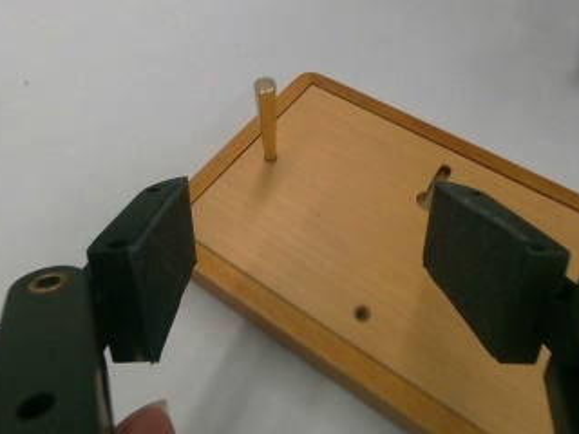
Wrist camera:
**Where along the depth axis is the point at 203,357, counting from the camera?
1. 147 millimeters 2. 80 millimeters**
1

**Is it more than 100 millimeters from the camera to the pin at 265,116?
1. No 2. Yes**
2

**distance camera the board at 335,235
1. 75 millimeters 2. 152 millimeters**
2

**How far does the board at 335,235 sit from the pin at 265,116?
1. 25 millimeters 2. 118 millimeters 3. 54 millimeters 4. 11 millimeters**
3

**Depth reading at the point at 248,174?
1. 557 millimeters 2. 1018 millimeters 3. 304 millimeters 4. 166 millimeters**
4

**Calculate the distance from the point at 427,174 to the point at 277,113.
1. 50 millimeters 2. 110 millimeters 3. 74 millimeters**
3

